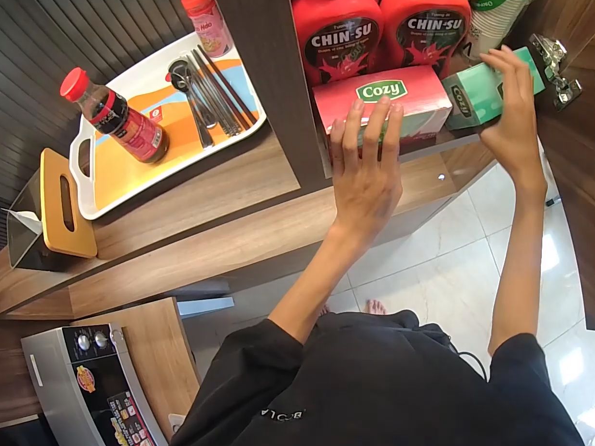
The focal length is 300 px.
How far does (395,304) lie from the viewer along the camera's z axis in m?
1.441

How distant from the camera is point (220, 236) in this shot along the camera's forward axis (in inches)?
33.07

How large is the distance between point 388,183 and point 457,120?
135 mm

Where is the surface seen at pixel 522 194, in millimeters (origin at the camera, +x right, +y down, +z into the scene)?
(254, -31, 266)

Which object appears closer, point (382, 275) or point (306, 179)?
point (306, 179)

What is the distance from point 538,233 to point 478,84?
199 mm

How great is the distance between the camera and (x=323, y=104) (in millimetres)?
302

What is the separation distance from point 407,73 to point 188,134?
0.314m

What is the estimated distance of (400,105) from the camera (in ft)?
0.923

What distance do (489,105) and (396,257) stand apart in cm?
127.5

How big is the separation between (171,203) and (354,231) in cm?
25.7

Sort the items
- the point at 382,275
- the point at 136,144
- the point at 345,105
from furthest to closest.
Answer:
the point at 382,275
the point at 136,144
the point at 345,105

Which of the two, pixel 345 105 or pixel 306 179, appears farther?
pixel 306 179

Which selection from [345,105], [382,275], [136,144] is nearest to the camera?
[345,105]

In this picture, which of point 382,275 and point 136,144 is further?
point 382,275

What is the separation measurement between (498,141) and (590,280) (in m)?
0.242

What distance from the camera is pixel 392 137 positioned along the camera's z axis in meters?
0.281

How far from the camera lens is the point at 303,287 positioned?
1.236 ft

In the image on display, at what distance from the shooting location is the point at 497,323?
325 millimetres

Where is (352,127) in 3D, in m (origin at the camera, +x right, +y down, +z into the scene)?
(0.053, -0.096, 0.284)

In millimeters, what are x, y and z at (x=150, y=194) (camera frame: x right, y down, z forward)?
(-225, -41, 408)

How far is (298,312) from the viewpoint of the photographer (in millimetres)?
373

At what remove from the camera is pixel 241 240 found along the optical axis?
829 millimetres
